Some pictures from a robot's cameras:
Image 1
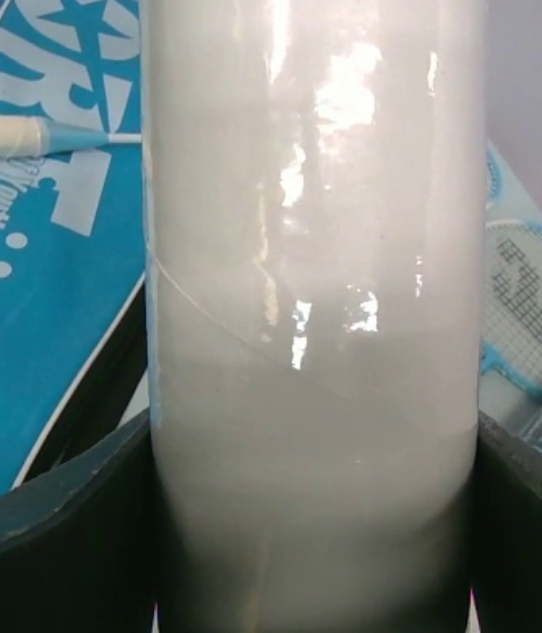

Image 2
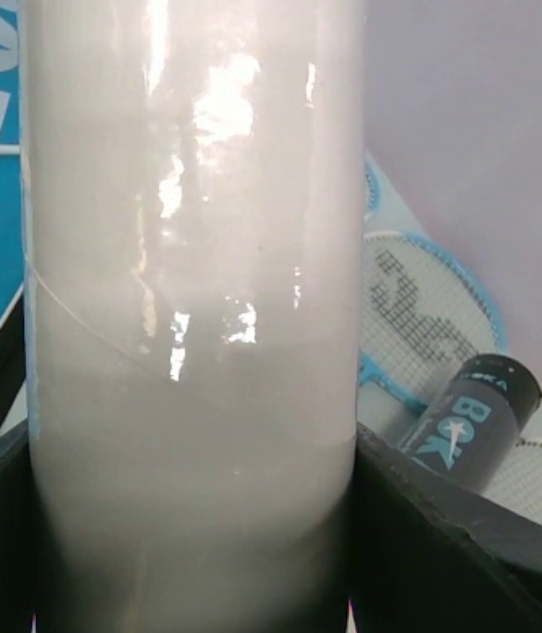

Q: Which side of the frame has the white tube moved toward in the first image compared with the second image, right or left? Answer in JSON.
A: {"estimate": "right"}
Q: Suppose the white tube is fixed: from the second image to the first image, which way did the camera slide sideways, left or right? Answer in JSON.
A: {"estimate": "left"}
